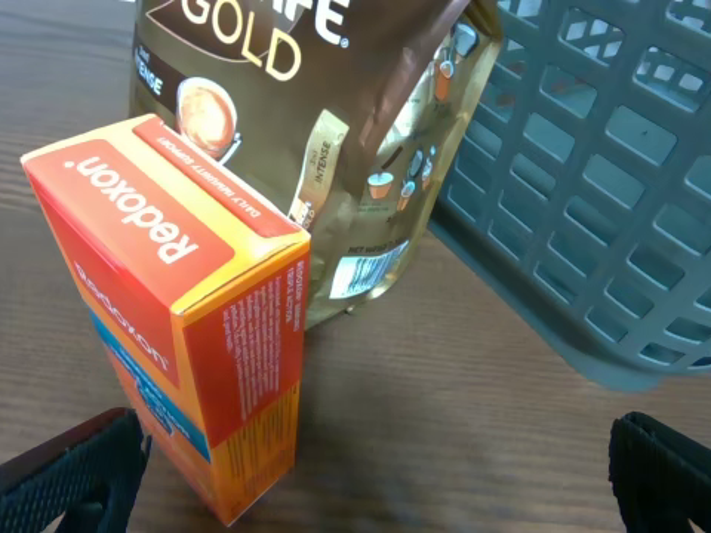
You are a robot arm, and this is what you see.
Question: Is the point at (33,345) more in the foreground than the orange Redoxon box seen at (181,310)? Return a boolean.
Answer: false

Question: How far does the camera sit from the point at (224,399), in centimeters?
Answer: The z-distance from the camera to the point at (224,399) is 13.0 cm.

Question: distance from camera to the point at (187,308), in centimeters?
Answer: The estimated depth of the point at (187,308) from the camera is 9.9 cm.

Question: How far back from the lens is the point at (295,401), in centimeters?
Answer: From the viewpoint of this photo, the point at (295,401) is 17.0 cm away.

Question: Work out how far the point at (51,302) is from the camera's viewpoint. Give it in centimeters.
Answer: The point at (51,302) appears at a camera distance of 26.2 cm.

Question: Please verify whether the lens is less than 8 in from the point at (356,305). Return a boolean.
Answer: false

